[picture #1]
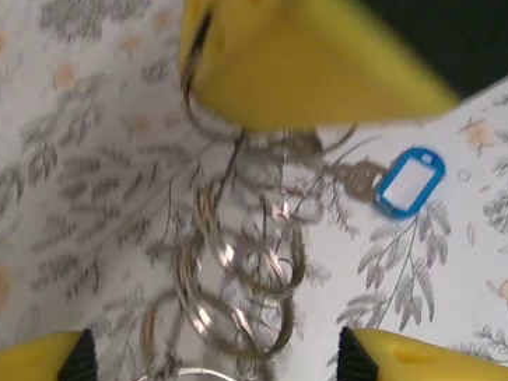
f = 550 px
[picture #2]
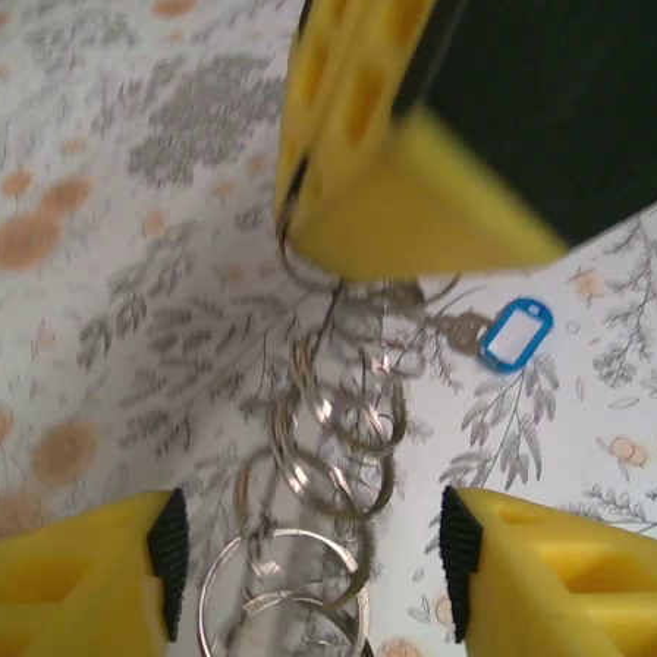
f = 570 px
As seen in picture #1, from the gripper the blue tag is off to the right.
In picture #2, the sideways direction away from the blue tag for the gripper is left.
